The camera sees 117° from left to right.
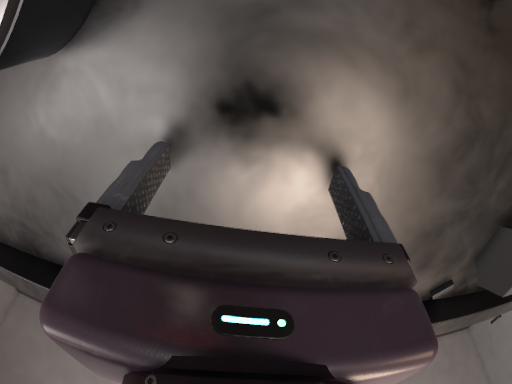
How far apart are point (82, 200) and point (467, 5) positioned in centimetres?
33.5

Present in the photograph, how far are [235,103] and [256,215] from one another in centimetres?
8.4

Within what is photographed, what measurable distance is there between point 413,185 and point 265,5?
16.3cm

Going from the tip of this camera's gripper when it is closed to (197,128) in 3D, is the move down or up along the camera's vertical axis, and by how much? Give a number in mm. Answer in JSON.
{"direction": "up", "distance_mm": 22}

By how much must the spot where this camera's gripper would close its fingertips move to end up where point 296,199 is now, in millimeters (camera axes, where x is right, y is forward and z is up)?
(31, 14, -22)

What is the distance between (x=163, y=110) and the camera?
142 mm

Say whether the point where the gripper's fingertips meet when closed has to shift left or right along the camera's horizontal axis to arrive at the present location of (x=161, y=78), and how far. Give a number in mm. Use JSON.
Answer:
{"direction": "left", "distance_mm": 54}

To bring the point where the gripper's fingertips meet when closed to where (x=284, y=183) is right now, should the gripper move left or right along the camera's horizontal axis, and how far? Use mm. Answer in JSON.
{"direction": "right", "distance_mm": 22}

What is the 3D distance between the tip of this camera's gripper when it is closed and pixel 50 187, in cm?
18.6

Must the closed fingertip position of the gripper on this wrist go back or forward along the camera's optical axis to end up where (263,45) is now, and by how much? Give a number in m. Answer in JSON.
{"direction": "back", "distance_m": 0.042}

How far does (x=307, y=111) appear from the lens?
142 mm

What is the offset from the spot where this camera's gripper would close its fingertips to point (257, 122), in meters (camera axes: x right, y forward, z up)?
(0.003, -0.016, 0.025)

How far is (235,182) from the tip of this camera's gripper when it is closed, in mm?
17

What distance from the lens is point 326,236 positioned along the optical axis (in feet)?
0.65

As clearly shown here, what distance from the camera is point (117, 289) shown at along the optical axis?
51 millimetres

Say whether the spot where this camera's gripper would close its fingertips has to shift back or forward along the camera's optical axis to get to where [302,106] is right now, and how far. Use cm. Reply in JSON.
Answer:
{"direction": "back", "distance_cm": 2.2}

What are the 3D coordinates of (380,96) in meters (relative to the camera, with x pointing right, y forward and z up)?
(0.077, 0.134, 0.059)

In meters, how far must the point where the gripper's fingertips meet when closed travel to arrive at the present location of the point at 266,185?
0.02

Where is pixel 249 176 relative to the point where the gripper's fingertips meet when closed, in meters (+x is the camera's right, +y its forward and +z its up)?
(-0.002, 0.005, -0.007)

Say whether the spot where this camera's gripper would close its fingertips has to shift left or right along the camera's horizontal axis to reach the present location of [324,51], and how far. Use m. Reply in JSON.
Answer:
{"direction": "right", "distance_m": 0.041}
